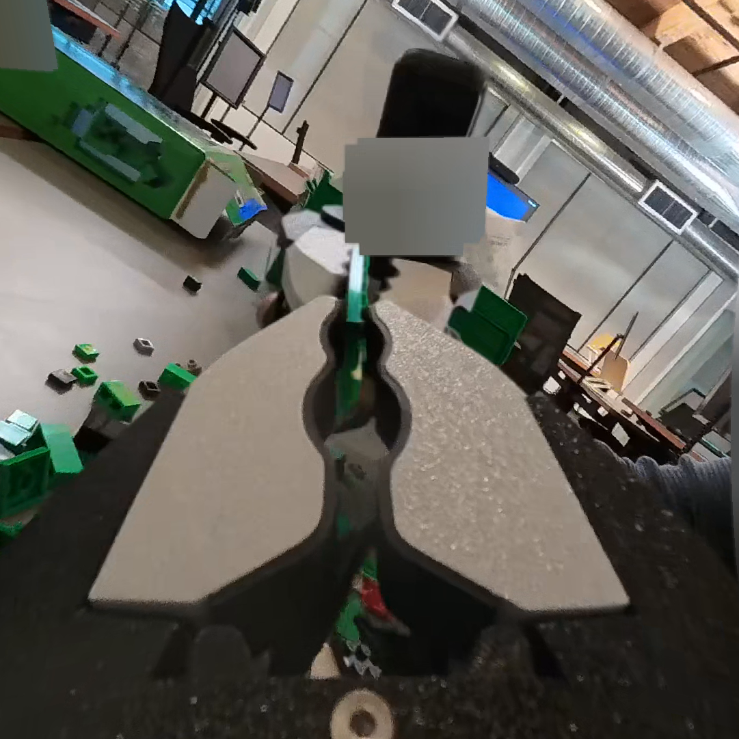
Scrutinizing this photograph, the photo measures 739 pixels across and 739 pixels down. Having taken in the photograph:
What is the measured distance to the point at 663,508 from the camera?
0.08 metres

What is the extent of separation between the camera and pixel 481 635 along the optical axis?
68mm

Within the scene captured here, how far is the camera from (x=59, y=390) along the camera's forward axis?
8.73 inches

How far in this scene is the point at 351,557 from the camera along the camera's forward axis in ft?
0.80

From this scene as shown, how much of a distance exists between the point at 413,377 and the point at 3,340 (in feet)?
0.67

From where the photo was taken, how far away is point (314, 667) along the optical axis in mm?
177

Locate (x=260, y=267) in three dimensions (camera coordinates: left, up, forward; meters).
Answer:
(0.122, 0.114, 0.608)

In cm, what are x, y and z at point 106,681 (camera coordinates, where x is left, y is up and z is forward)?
(2.7, -3.2, 5.7)

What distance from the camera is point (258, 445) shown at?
0.09 meters

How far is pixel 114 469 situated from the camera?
0.263 ft

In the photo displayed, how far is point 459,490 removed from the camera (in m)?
0.08

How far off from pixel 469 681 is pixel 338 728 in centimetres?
1.3

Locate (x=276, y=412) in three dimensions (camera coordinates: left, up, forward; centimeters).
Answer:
(1.5, -0.7, 9.1)

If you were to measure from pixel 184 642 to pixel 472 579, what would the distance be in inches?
1.32

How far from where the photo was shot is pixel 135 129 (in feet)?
1.59

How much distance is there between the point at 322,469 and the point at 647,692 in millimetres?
46
